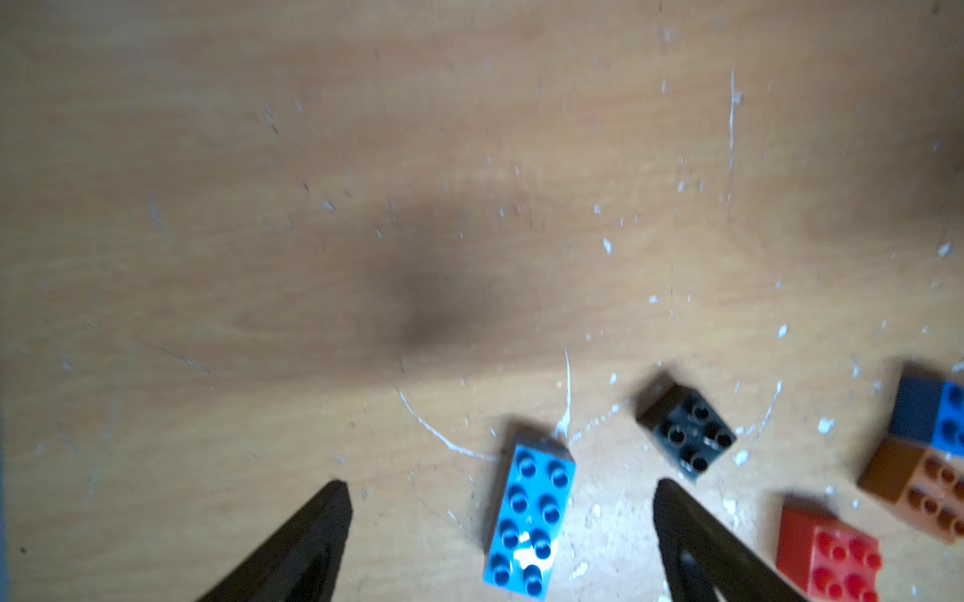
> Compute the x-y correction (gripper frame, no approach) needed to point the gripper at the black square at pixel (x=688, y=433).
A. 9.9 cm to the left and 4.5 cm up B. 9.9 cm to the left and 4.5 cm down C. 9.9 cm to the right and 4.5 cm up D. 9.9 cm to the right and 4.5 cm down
D.
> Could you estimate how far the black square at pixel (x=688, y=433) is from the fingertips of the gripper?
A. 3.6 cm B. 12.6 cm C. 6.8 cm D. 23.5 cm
B.
